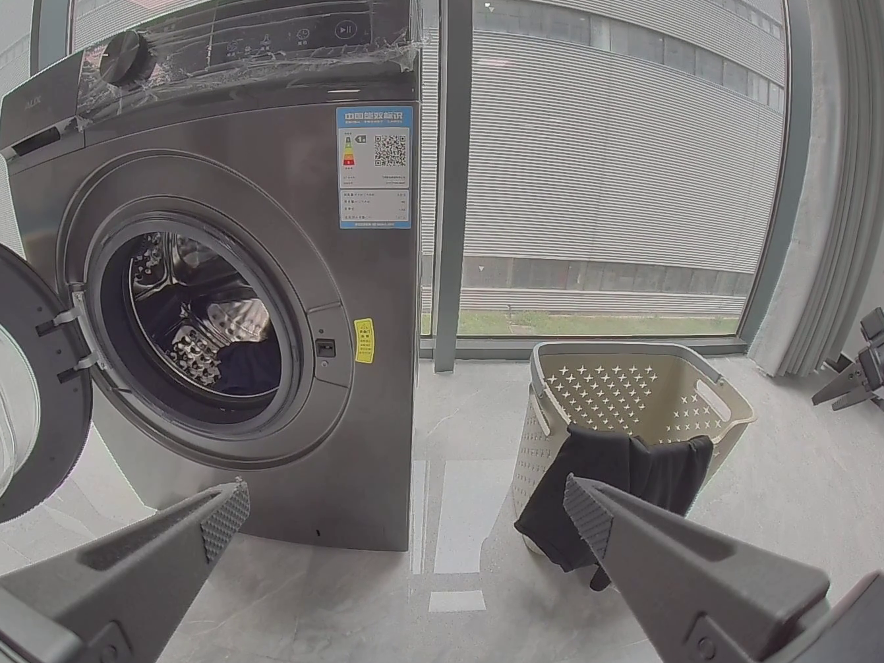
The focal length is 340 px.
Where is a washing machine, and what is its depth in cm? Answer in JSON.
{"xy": [213, 172], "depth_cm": 29.8}
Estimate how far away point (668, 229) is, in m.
1.06
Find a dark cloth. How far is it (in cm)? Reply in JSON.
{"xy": [661, 474], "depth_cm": 38.7}
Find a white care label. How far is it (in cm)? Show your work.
Position in the image: (376, 136)
Edge pixels: (338, 167), (410, 167)
Span in pixels = 410 - 338 = 72 px
Physical span ~ 6.4 cm
Depth = focal length * physical span / span in pixels = 340 * 6.4 / 72 = 30.2 cm
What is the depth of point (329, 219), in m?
0.31
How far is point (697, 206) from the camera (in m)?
1.02
